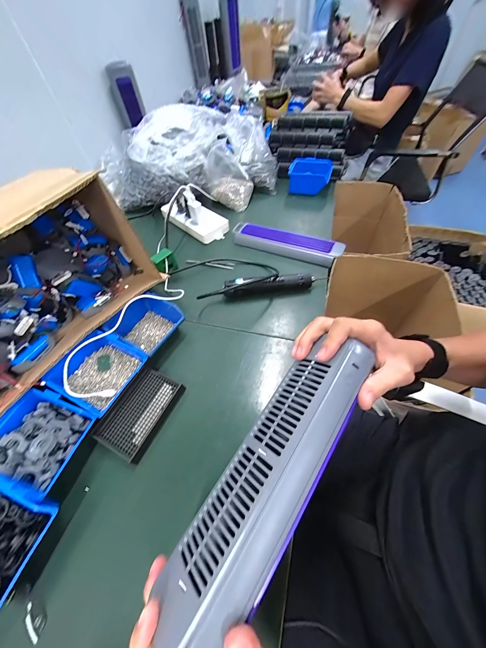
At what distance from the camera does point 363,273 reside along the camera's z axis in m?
0.99

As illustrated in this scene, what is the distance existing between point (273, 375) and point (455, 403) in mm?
359

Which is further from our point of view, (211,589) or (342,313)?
(342,313)

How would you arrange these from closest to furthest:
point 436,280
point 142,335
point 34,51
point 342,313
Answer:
point 142,335
point 436,280
point 342,313
point 34,51

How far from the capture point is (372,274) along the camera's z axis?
0.98 meters

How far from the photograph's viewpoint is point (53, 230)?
19.93 inches

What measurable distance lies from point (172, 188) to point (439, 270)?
3.313ft

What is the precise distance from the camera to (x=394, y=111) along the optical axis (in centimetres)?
116.6

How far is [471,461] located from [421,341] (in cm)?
18.9

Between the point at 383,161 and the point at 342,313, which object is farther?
the point at 383,161

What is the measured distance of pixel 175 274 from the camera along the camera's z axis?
61.0 cm

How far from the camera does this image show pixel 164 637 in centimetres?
17.9

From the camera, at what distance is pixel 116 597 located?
0.31m

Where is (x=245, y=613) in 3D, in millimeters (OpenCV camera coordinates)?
(2, 219, 180)

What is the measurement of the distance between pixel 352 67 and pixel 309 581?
2.17 metres

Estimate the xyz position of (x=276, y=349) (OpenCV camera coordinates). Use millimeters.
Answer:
(65, 49, 466)

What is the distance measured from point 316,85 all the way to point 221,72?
645 millimetres

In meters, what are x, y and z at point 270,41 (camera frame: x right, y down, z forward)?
(0.187, -1.884, 1.582)

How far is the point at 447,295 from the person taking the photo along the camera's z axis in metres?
0.98

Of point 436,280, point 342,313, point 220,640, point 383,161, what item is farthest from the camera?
point 383,161

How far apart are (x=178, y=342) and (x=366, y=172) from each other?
5.055ft

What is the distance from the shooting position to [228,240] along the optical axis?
706 millimetres

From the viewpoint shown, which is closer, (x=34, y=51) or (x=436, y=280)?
(x=436, y=280)
